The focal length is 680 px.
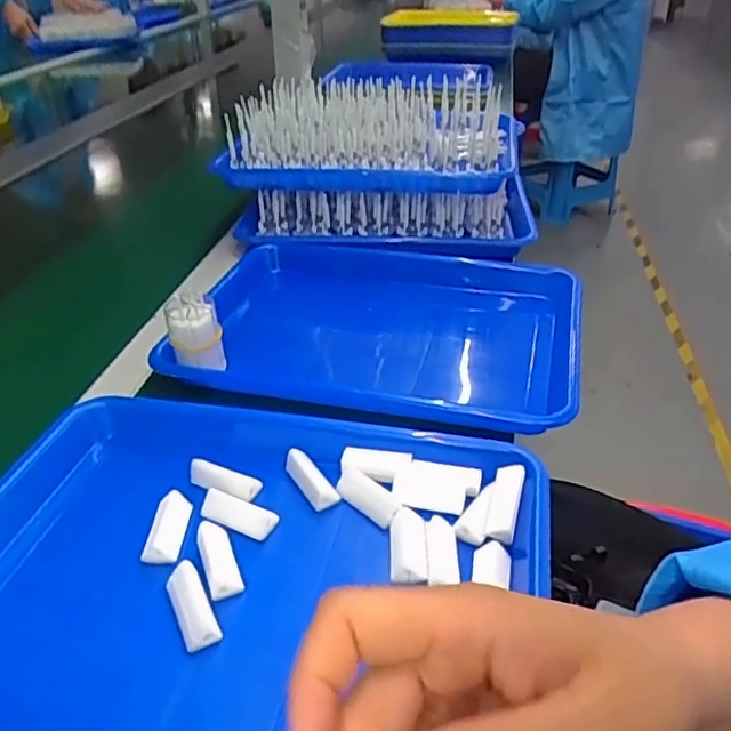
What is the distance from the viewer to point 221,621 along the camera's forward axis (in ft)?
1.180

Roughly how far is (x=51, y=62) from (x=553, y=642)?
270.8cm

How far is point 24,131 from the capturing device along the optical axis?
97.14 inches

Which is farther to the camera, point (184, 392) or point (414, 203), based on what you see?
point (414, 203)

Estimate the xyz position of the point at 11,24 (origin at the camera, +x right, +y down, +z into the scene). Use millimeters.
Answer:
(-1235, -1191, 2371)

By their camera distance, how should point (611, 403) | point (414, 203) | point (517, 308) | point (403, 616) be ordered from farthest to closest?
point (611, 403), point (414, 203), point (517, 308), point (403, 616)

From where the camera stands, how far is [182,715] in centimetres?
32.2

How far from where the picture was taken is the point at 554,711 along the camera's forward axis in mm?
177

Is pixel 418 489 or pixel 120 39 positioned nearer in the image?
pixel 418 489

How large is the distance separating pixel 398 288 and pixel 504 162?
0.696 ft

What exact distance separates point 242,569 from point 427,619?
8.69 inches

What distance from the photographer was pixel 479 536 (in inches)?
15.63

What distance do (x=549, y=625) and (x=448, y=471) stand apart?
25.4cm

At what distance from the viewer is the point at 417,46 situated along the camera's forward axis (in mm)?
1825

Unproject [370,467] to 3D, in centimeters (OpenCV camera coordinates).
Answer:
(0.3, 6.6, 44.0)

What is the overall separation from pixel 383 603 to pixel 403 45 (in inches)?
75.07

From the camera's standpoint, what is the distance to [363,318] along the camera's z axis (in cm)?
72.9

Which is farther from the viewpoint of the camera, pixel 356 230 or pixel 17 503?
pixel 356 230

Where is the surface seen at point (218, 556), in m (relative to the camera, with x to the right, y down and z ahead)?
(-0.083, 0.108, 0.385)

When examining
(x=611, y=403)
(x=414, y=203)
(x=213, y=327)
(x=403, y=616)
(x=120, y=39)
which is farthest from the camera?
(x=120, y=39)

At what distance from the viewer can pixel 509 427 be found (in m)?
0.477

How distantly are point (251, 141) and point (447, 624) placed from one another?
68.1 centimetres

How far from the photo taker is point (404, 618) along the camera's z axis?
189 millimetres
